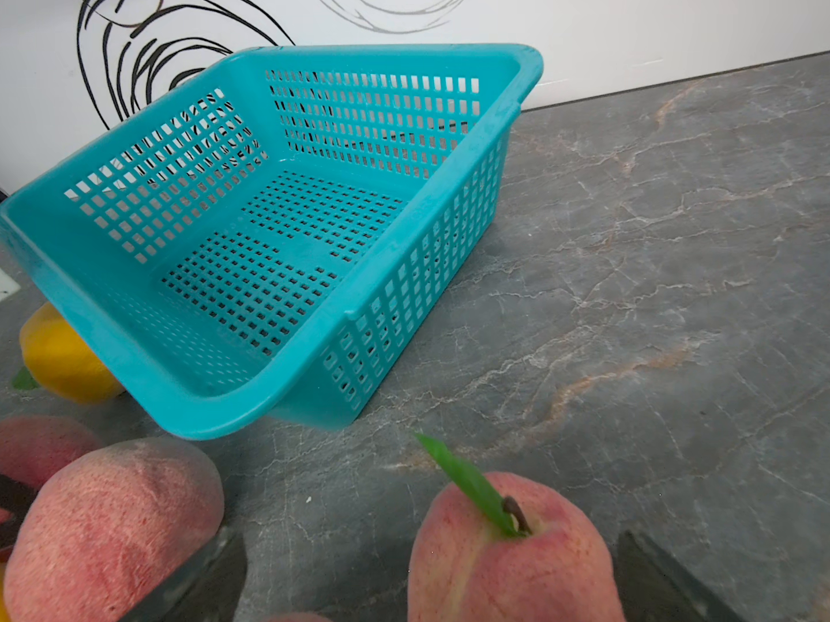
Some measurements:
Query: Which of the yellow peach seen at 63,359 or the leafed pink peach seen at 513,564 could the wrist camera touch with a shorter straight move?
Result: the leafed pink peach
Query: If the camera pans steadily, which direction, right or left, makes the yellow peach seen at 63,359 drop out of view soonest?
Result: right
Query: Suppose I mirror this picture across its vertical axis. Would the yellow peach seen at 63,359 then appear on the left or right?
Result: right
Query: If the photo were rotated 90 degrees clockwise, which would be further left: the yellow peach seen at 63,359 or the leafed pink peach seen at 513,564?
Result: the leafed pink peach
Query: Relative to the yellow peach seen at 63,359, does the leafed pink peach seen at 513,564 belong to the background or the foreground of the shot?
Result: the foreground
